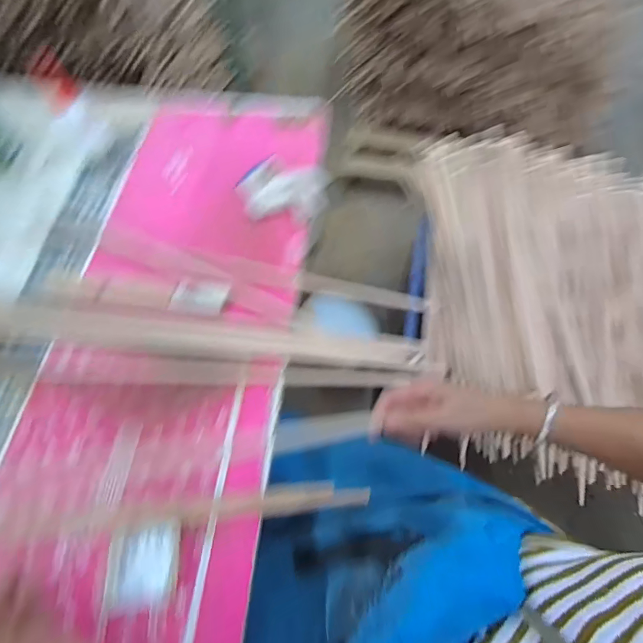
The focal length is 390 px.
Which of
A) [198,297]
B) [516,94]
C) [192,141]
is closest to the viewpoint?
[198,297]

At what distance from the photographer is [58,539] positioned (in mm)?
491

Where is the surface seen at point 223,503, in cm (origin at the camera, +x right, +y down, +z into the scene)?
(-12.2, 22.4, 50.1)

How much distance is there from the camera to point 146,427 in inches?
21.13

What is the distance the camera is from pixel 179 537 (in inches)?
19.12

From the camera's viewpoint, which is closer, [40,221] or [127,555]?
[127,555]

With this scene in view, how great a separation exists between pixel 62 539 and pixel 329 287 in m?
0.473

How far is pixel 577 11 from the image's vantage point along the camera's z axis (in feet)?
3.582

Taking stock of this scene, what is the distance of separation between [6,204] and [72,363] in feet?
1.096

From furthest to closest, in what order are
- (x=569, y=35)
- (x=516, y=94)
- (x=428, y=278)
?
(x=516, y=94) → (x=569, y=35) → (x=428, y=278)

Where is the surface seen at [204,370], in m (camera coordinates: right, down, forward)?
(-0.165, 0.067, 0.560)

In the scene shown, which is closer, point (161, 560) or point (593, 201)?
point (161, 560)

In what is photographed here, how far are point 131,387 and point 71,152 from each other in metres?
0.464

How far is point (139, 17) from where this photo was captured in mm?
1096

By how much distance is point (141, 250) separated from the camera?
64.3 centimetres

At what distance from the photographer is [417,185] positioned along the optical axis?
957 millimetres

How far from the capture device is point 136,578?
47.1cm

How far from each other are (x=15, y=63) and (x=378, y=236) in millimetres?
1107

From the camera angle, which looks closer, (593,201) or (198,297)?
(198,297)

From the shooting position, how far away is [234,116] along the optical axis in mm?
777

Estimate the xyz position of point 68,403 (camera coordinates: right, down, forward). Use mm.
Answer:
(-350, 111, 552)

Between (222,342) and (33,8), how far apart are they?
109.1 centimetres

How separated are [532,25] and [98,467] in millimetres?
1573
